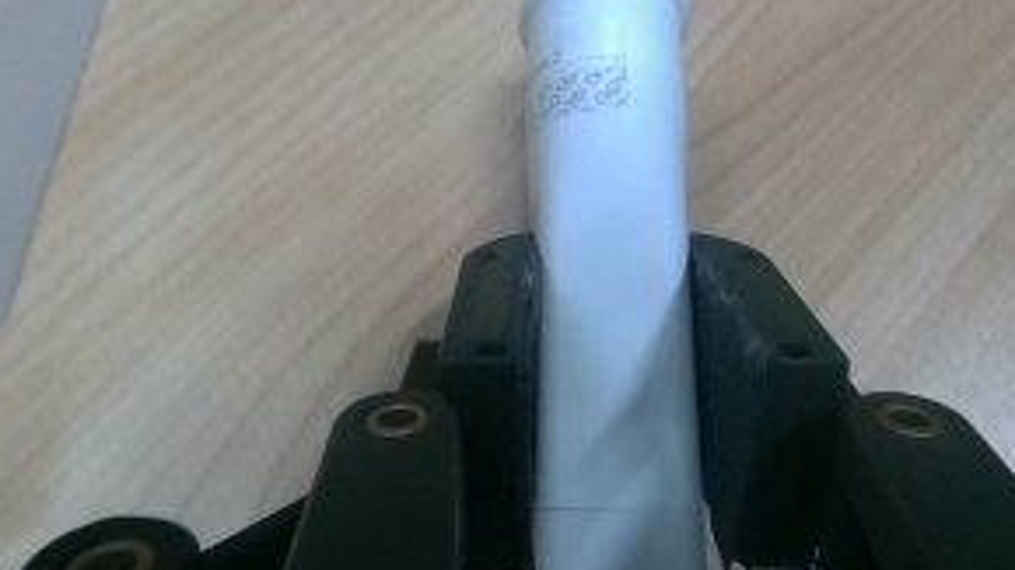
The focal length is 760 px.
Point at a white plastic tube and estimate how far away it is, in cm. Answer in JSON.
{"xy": [617, 505], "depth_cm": 8.2}
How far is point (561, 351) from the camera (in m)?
0.089
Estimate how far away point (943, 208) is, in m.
0.123
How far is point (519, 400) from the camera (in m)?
0.077
